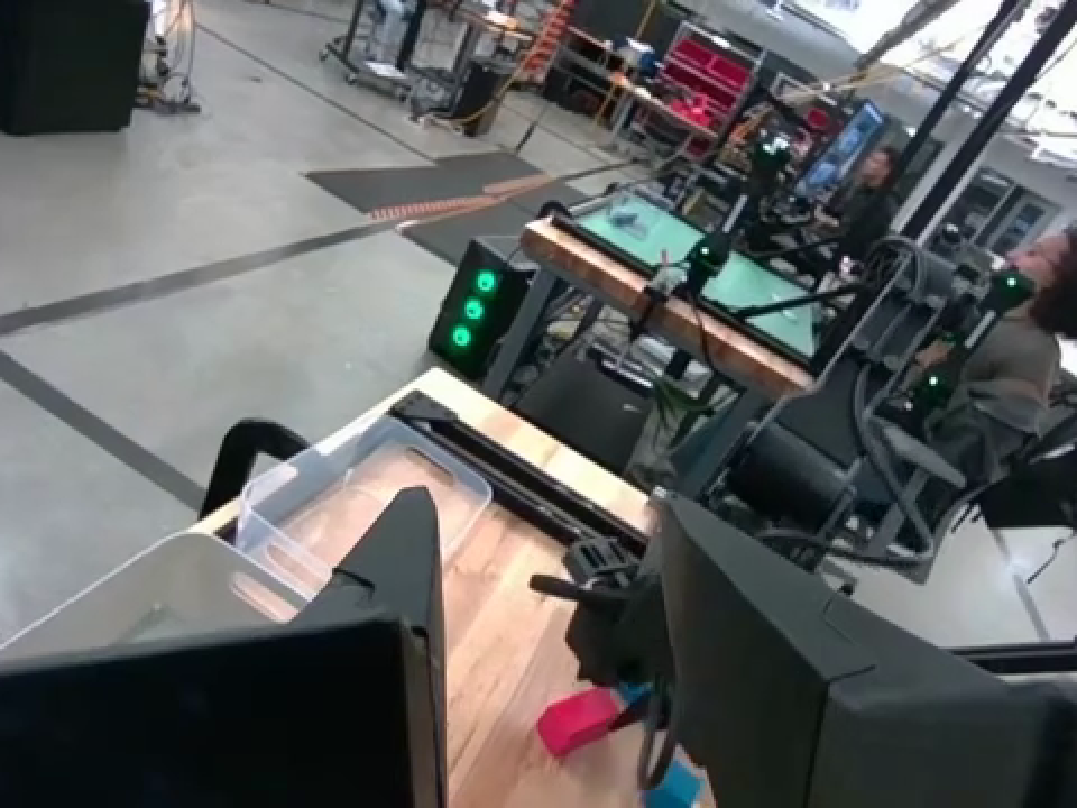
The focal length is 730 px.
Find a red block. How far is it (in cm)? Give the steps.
Position in the image: (575, 719)
Edge pixels: (540, 738), (616, 703)
Span in the image = sqrt((616 - 540)^2 + (738 - 703)^2) = 84 px
Real span: about 6.5 cm
Depth = focal length * real span / span in the image = 730 * 6.5 / 84 = 56.5 cm
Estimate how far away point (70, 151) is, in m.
2.955
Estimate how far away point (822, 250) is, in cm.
239.6
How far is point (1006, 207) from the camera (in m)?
4.414
